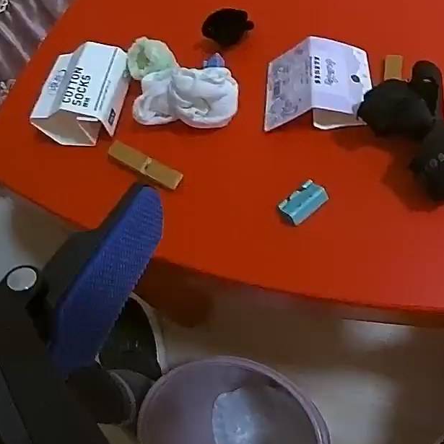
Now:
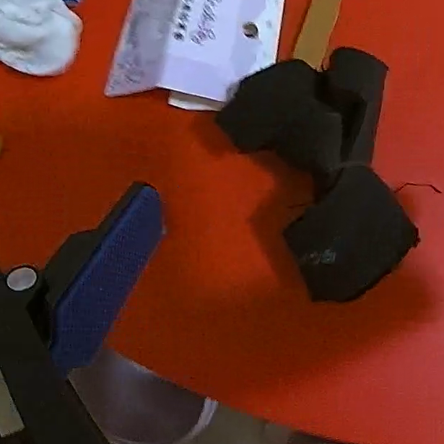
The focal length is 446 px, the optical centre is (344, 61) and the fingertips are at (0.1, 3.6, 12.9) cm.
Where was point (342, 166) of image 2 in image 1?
[433, 118]
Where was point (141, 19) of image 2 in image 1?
[281, 84]
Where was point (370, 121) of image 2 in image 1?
[440, 102]
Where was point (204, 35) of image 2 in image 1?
[332, 81]
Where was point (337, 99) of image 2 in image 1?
[421, 90]
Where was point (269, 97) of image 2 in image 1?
[384, 95]
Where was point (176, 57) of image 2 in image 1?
[319, 92]
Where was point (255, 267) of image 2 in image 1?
[390, 202]
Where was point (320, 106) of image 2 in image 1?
[414, 94]
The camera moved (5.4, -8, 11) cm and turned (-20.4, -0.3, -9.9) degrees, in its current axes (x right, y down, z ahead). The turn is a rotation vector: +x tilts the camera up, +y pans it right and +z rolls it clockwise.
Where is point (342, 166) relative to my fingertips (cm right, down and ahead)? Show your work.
Match in image 1: (433, 118)
Lens distortion: small
With the camera's turn undone = (433, 118) rotated by (20.4, 0.3, 9.9) degrees = (439, -27)
Shift in y = -27 - 166 = -193 px
Pixels from centre = -27 - 61 = -88 px
Depth = (focal length * move down - pixels from centre * move ahead) / shift = (446 * (-8) - (-88) * 11) / (-193) = (-3568 - (-968)) / (-193) = -2600 / (-193) = 13.5 cm
Right of the camera = (x - centre x) * depth / focal length = (342 - 344) * 13.5 / 446 = -0.1 cm
Down from the camera = (y - centre y) * depth / focal length = (166 - 61) * 13.5 / 446 = 3.2 cm
From the fingertips = (right, down, depth) - fingertips = (-0.1, 3.2, 13.5) - (0.1, 3.6, 12.9) = (-0.2, -0.4, 0.6) cm
Between the fingers? maybe
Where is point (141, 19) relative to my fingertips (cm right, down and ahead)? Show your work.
Match in image 1: (281, 84)
Lens distortion: too large to triangulate
Depth by eye ≈ 17.9 cm
Right of the camera ≈ -8.9 cm
Down from the camera ≈ -1.8 cm
From the fingertips = (right, down, depth) - fingertips = (-8.9, -1.8, 17.9) - (0.1, 3.6, 12.9) = (-9.0, -5.4, 5.0) cm
Between the fingers? no
